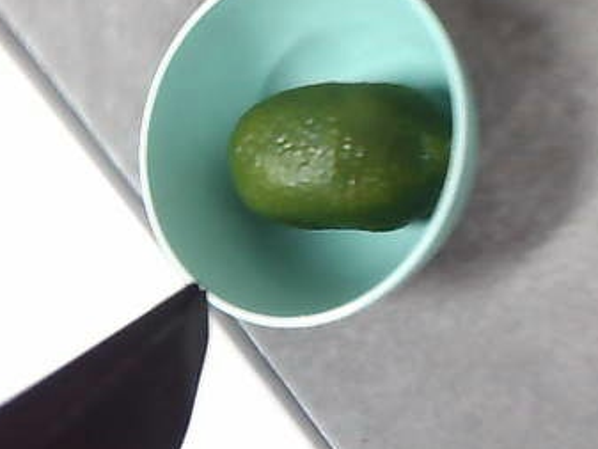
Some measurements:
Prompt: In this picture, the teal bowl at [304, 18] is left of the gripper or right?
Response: left

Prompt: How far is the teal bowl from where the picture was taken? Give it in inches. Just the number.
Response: 12

